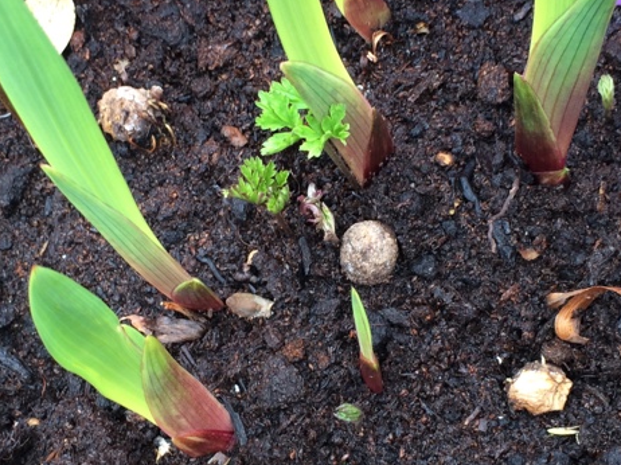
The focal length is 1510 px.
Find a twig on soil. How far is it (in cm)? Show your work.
Position in the image: (502, 213)
Edge pixels: (489, 250), (518, 175)
Size in the image = sqrt((518 - 489)^2 + (250 - 175)^2) = 80 px
Actual size: about 2.9 cm
Depth = focal length * actual size / size in the image = 1510 * 2.9 / 80 = 54.7 cm
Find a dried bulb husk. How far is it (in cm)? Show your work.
Position in the image: (132, 113)
Edge pixels: (98, 113), (164, 114)
Size in the image = sqrt((164 - 98)^2 + (114 - 113)^2) = 66 px
Actual size: about 2.5 cm
Depth = focal length * actual size / size in the image = 1510 * 2.5 / 66 = 57.2 cm
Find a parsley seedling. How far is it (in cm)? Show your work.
Position in the image: (297, 121)
Edge pixels: (256, 101), (347, 139)
Size in the image = sqrt((347 - 256)^2 + (139 - 101)^2) = 99 px
Actual size: about 3.3 cm
Depth = focal length * actual size / size in the image = 1510 * 3.3 / 99 = 50.3 cm
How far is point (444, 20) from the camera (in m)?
0.60
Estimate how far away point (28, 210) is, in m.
0.58
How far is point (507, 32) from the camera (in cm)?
59.0
